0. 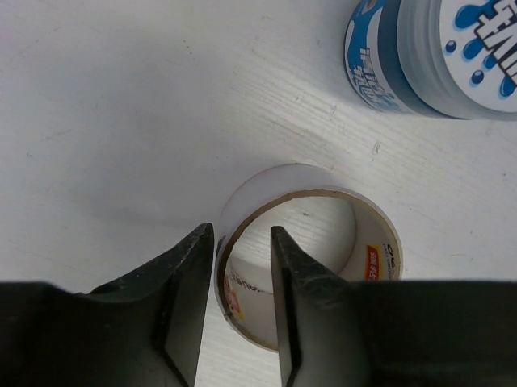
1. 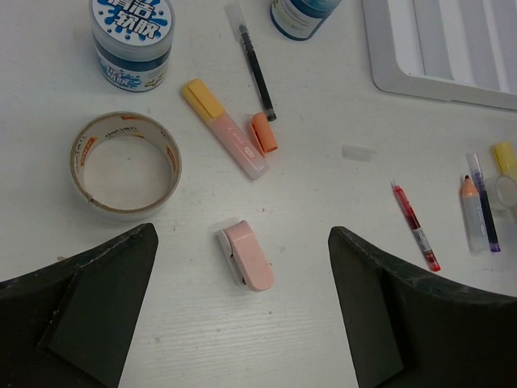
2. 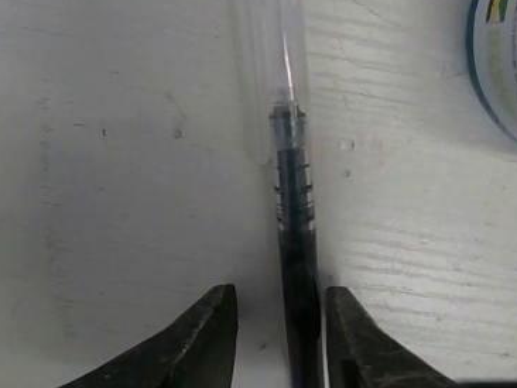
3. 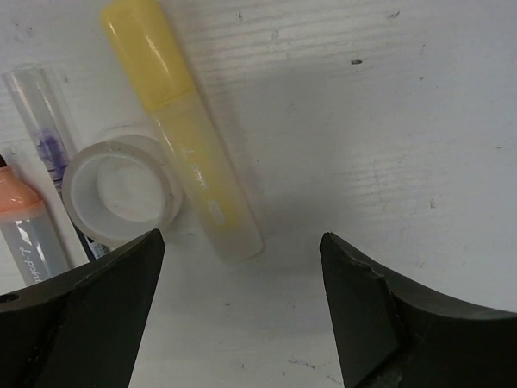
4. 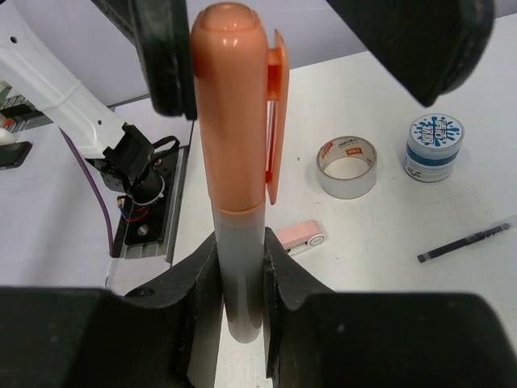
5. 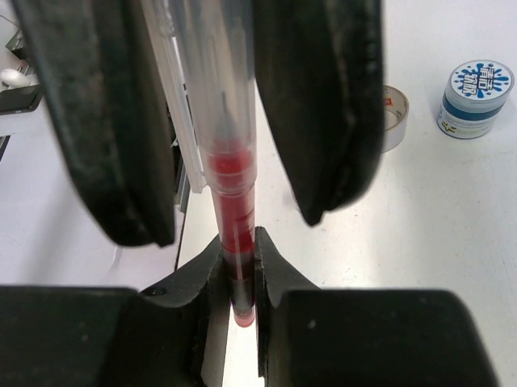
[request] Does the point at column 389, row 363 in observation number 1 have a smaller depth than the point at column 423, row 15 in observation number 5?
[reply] Yes
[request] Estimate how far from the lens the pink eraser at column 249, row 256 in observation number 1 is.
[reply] Around 27.7 cm
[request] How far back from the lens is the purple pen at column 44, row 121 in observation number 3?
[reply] Around 15.9 cm
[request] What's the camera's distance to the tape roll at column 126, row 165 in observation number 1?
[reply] Around 29.0 cm
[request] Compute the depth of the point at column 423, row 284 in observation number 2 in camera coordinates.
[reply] Around 15.0 cm
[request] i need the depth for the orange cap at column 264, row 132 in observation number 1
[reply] Around 32.3 cm
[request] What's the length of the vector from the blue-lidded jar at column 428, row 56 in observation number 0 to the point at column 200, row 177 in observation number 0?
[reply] Around 11.4 cm
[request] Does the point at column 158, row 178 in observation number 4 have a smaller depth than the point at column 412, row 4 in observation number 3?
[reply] No
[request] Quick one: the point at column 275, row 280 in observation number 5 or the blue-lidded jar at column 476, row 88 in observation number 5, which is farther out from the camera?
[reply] The blue-lidded jar at column 476, row 88 in observation number 5
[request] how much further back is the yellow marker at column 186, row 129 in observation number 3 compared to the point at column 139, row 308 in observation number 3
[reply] Around 2.2 cm
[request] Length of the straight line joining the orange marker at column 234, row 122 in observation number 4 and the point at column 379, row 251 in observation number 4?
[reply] Around 39.3 cm
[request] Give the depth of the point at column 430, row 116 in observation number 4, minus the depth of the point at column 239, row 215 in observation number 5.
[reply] 33.6 cm
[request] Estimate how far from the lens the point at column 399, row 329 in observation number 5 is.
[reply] Around 3.2 cm
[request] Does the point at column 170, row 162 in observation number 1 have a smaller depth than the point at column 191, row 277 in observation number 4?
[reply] No
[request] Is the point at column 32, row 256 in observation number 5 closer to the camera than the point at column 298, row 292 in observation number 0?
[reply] No
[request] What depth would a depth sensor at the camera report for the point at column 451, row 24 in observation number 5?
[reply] Around 49.1 cm
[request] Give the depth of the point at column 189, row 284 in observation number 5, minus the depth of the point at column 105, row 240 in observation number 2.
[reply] -6.7 cm
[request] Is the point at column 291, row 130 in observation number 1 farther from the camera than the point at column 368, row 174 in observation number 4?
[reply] No
